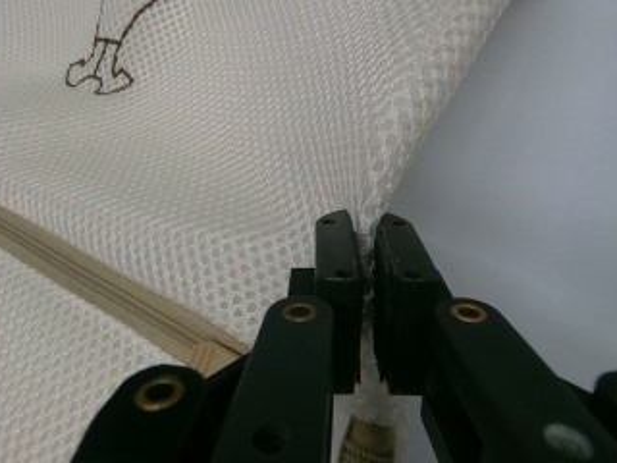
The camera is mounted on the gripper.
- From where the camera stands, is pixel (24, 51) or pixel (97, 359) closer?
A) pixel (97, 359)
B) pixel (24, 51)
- A
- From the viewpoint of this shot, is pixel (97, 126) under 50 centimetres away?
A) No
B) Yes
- B
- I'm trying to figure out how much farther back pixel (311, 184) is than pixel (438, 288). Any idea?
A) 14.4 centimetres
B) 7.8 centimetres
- B
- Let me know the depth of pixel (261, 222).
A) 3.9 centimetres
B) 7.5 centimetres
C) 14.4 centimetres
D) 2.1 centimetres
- C
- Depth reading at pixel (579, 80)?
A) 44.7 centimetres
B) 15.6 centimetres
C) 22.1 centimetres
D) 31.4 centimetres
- B
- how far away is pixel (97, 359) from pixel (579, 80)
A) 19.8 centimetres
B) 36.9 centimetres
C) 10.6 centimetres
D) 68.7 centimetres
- A
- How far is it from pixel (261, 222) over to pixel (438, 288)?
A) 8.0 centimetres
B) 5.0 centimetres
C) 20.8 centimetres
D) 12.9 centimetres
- A
